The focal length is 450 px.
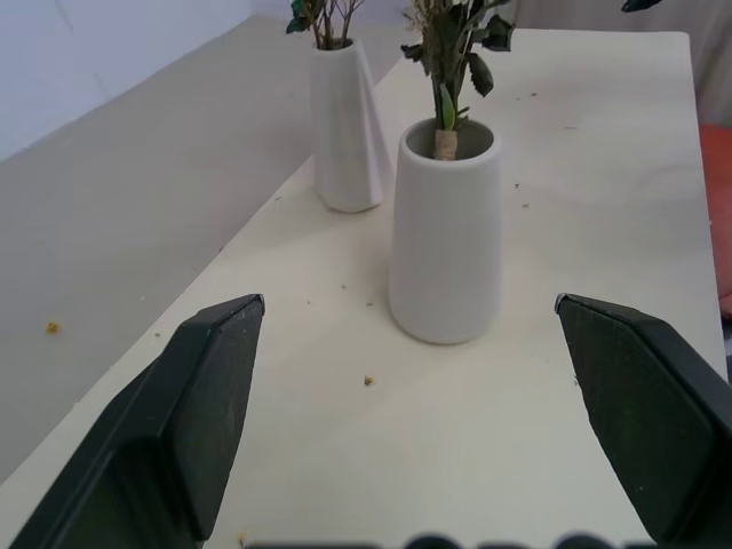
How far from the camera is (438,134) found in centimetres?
26.0

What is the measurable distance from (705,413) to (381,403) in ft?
0.78

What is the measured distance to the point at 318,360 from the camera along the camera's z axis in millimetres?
316

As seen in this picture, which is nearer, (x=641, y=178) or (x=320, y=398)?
(x=320, y=398)

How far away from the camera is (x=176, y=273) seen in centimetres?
39.5

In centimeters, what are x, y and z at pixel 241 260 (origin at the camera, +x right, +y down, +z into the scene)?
(-11.1, -1.8, 39.9)

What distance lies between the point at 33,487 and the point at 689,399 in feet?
1.13

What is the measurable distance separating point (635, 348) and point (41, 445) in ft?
1.15

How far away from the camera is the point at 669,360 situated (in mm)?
68

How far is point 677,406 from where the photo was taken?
0.06 metres

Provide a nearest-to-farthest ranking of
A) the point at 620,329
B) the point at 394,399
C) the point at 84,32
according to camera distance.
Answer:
1. the point at 620,329
2. the point at 394,399
3. the point at 84,32

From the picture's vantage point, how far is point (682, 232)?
1.222ft

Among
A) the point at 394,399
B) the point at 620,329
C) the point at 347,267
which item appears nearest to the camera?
the point at 620,329

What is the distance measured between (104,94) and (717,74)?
1226 millimetres

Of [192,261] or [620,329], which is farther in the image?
[192,261]

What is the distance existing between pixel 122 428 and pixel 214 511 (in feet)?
0.08

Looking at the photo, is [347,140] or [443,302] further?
[347,140]

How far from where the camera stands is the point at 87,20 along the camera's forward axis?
25.55 inches

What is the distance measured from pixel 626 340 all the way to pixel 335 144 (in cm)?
34.7

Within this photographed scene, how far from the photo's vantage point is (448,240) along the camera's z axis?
0.856 ft

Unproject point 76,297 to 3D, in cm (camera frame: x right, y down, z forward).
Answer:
(-25.2, 1.4, 38.6)

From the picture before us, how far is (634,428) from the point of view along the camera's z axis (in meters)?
0.07

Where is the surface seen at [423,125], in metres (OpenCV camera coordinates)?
(0.033, -0.091, 0.262)
